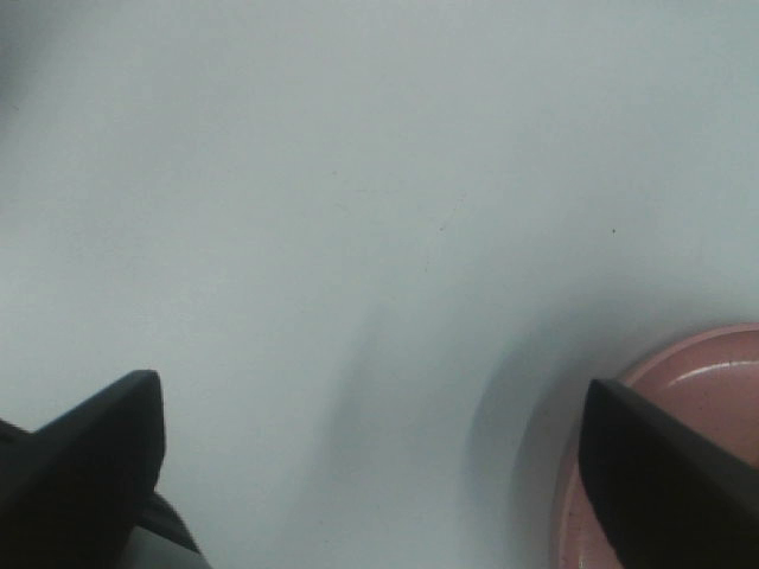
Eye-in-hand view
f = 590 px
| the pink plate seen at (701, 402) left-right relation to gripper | right |
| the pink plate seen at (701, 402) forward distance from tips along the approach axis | 132 mm |
